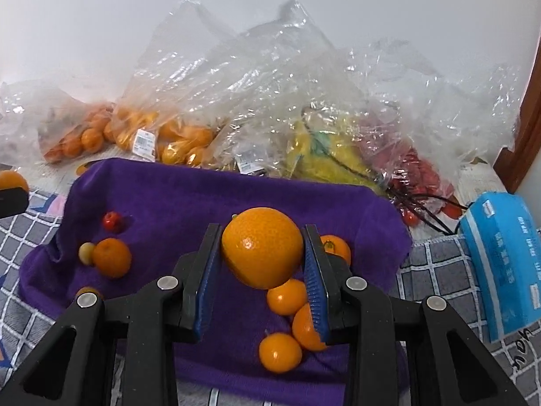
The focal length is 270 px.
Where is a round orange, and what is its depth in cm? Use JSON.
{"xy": [279, 353], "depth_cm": 16.5}
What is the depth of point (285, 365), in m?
0.159
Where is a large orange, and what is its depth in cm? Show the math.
Pixel: (262, 243)
Edge pixels: (230, 222), (293, 272)
Apparent span = √((293 - 230)² + (272 - 222)²) = 80 px
Actual span ≈ 3.2 cm
Distance from the camera = focal length · actual span / apparent span = 270 · 3.2 / 80 = 10.8 cm
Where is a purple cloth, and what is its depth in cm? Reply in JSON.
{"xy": [167, 206], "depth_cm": 30.4}
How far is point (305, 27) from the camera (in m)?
0.318
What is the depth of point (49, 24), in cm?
34.2
